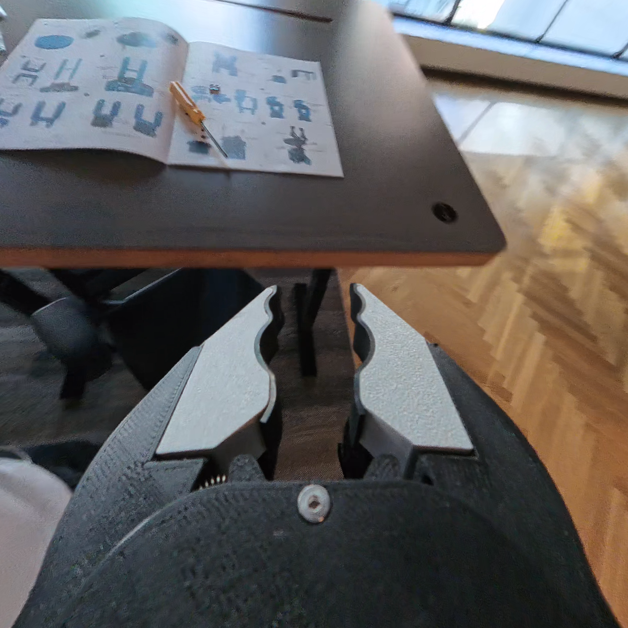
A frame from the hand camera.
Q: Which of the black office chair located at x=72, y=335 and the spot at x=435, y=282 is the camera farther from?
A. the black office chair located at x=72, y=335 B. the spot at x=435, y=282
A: B. the spot at x=435, y=282
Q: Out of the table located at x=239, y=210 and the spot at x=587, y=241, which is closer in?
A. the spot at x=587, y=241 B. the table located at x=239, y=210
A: B. the table located at x=239, y=210
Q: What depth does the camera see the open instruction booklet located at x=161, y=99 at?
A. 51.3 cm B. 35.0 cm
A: B. 35.0 cm
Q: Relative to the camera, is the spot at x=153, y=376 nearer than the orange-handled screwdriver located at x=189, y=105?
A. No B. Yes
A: A. No
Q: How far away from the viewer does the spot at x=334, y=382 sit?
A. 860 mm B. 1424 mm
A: B. 1424 mm
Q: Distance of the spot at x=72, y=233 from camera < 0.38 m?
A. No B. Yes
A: B. Yes
